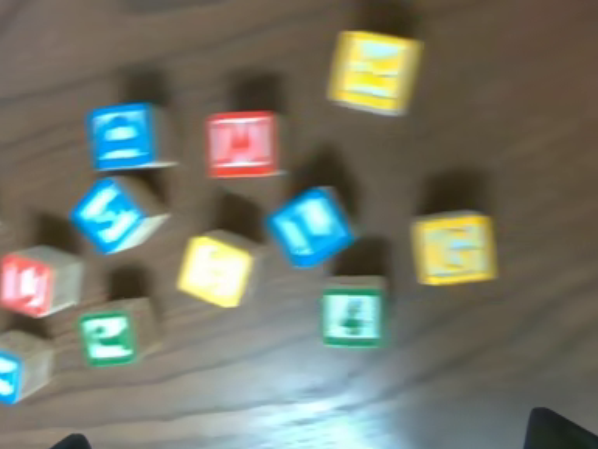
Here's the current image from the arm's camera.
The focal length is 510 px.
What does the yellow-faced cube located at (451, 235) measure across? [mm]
35 mm.
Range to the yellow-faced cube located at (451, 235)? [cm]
23 cm.
